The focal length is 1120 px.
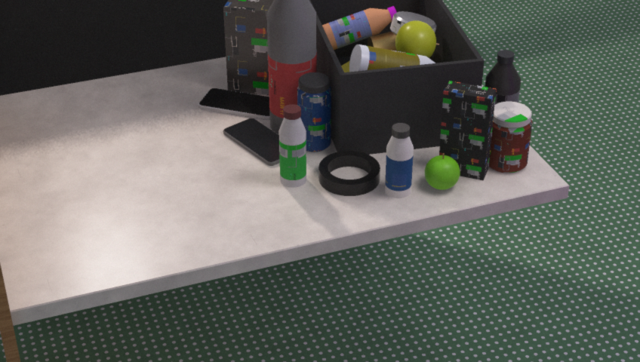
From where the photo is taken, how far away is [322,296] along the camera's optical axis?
2779 mm

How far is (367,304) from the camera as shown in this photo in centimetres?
275.3

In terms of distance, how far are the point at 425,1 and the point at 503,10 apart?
1916 millimetres

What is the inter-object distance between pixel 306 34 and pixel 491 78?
344 millimetres

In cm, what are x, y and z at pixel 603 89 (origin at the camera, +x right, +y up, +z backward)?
(91.7, 29.7, -363.2)

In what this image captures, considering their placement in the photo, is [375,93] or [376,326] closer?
[375,93]

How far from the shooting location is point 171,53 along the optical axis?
251.8 centimetres

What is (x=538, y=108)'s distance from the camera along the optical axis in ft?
11.592

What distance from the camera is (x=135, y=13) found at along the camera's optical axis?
2.435m

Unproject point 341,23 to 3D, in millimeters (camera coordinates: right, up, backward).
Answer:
(42, 308, -2199)

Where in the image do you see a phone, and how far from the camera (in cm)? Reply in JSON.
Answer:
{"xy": [236, 103], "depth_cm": 217.6}

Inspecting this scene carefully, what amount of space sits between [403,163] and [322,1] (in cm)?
52.1

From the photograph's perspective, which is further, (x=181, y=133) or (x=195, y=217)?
(x=181, y=133)

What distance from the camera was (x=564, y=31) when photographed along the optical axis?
13.042ft

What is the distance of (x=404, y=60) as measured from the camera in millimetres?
1998

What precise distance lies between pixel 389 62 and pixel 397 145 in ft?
0.617

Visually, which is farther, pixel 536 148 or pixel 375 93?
pixel 536 148

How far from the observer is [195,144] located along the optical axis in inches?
81.48
